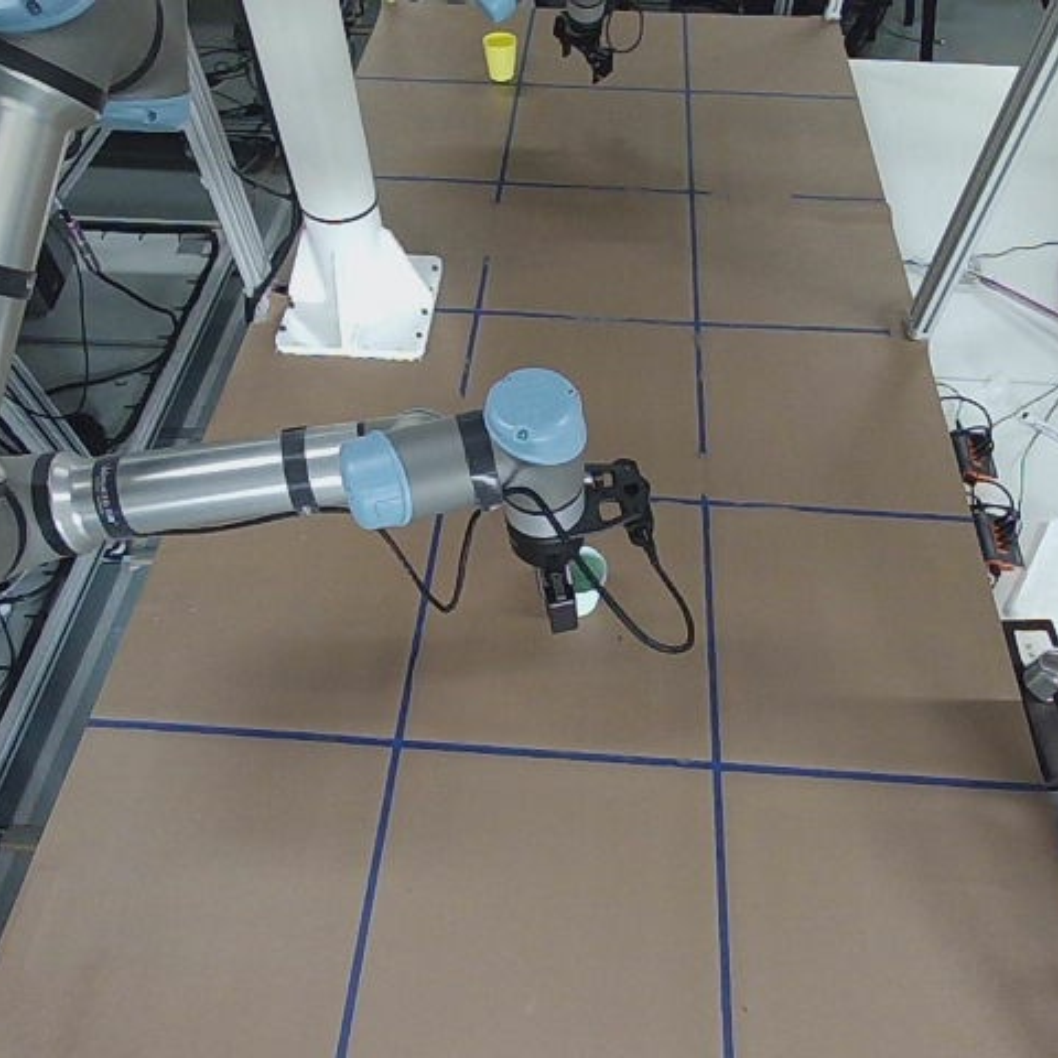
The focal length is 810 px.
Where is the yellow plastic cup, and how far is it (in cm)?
(499, 45), 190.0 cm
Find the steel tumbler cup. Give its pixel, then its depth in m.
(1048, 673), 1.084 m
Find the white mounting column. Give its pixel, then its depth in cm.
(349, 287), 135.9 cm
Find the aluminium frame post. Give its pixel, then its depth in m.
(1006, 164), 1.152 m
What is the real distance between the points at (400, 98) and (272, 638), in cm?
139.3
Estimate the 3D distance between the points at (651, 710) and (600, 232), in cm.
99.8
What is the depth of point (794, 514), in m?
1.226
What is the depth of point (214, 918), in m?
0.910
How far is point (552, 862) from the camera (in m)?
0.941
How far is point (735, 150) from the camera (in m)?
1.787
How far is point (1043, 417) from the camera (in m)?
1.465
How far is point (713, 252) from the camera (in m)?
1.582
